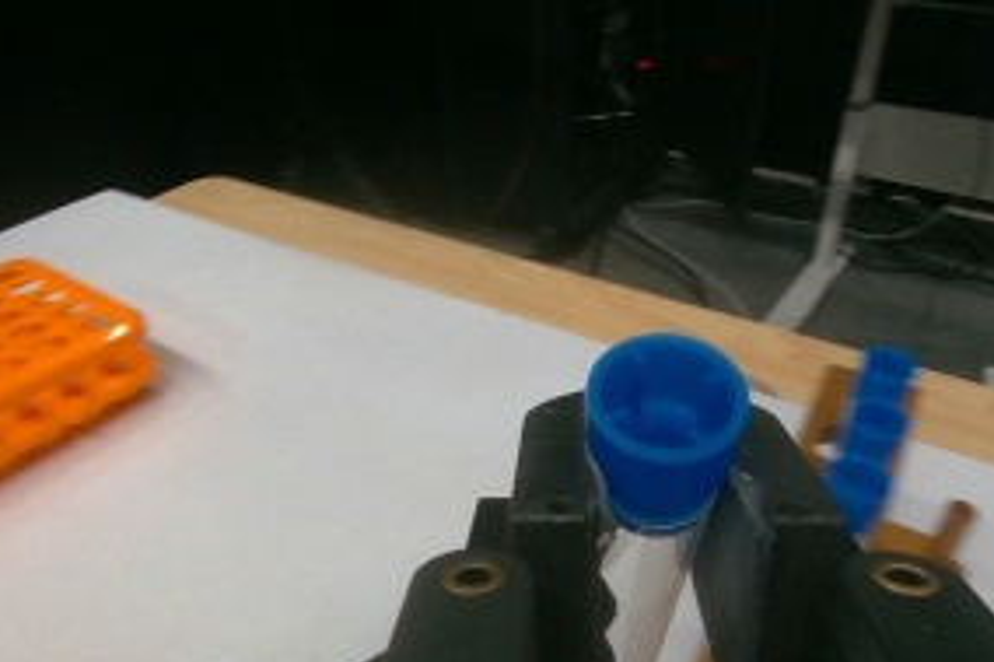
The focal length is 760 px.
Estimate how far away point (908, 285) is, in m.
1.74
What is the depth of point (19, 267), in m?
0.43
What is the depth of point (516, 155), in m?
1.60
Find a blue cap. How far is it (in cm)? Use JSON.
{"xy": [670, 471], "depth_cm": 8.1}
